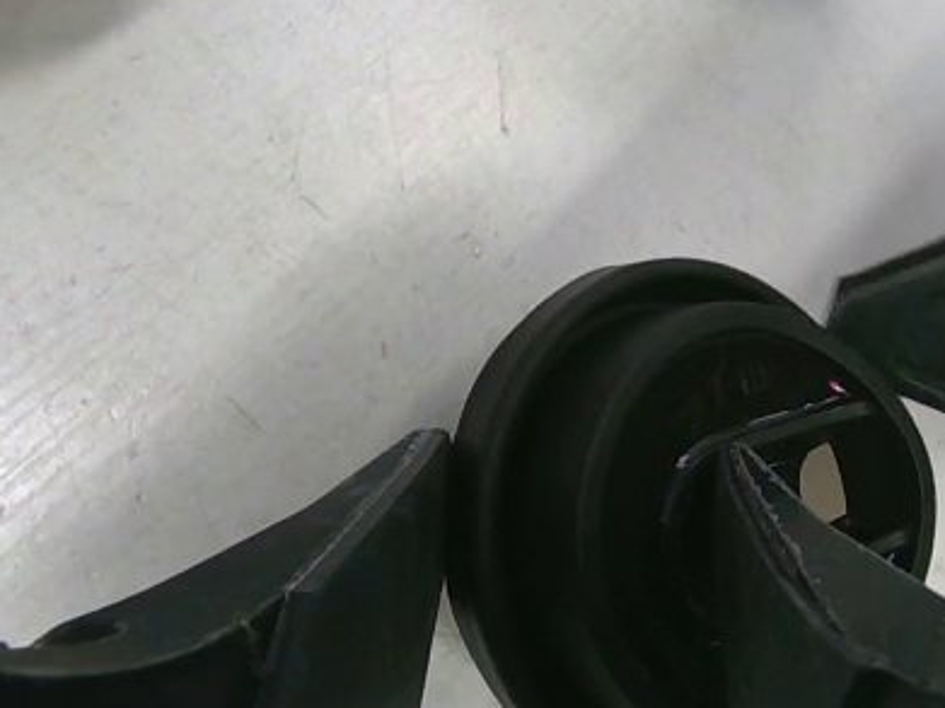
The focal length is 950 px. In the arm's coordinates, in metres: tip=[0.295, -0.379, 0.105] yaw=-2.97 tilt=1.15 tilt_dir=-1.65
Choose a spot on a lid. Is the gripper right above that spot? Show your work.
Lid: pixel (566, 631)
Spot straight below the gripper: (576, 460)
Gap right in the picture ≈ -0.004 m
Gap up in the picture ≈ -0.026 m
Picture right, in the arm's axes = (cos(yaw), sin(yaw)) = (cos(-2.97), sin(-2.97)) = (-0.985, -0.171)
Picture up, in the arm's axes = (-sin(yaw), cos(yaw)) = (0.171, -0.985)
Move = gap right × picture right + gap up × picture up = -0.004 × (-0.985, -0.171) + (-0.026) × (0.171, -0.985) = (-0.001, 0.026) m
New position = tip + move = (0.295, -0.379) + (-0.001, 0.026) = (0.294, -0.353) m
Length of the move = √((-0.001)² + 0.026²) = 0.026 m
Lined up (within 0.02 m)? 0.026 ≥ 0.02, so no
